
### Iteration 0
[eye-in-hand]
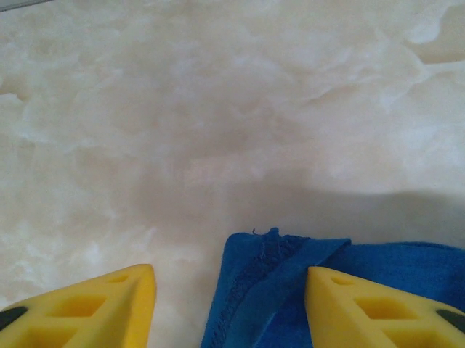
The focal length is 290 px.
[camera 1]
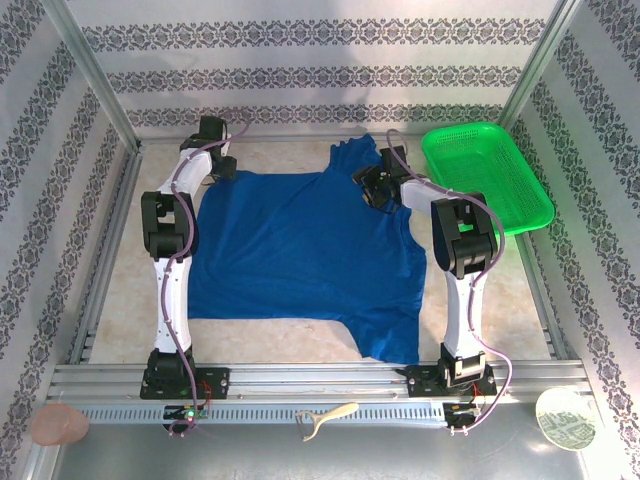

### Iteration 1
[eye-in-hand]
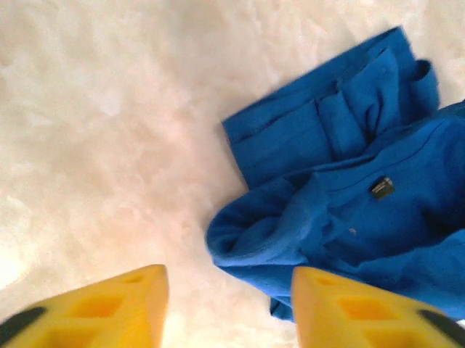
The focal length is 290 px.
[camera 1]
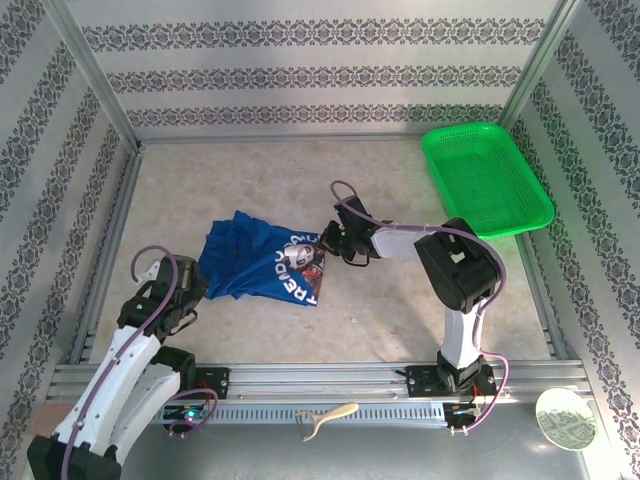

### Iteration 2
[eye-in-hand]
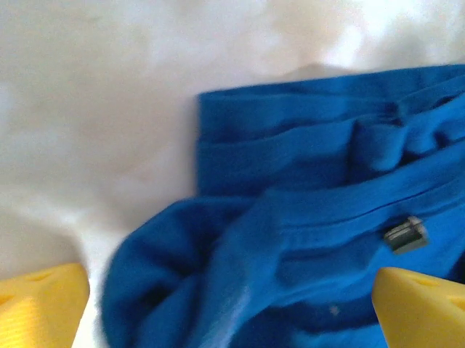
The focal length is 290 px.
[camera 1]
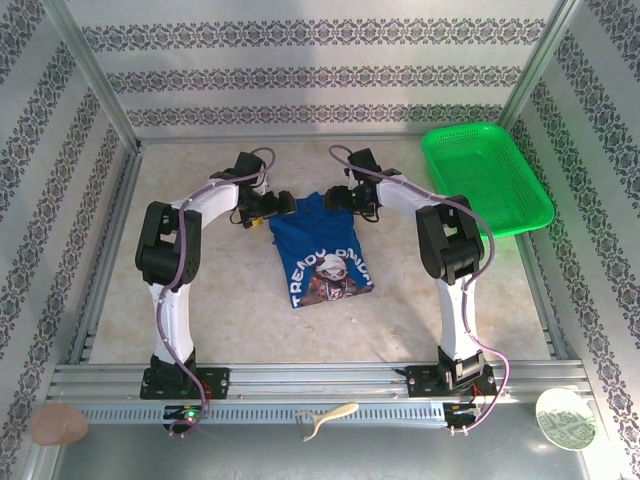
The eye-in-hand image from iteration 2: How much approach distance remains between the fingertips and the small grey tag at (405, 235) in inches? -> 1.2
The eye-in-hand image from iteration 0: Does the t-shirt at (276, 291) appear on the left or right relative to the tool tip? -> right
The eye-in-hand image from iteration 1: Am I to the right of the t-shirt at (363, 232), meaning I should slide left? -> no
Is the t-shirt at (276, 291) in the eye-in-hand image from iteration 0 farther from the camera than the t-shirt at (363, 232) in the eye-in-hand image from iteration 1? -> no
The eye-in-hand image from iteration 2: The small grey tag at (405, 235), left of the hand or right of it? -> right
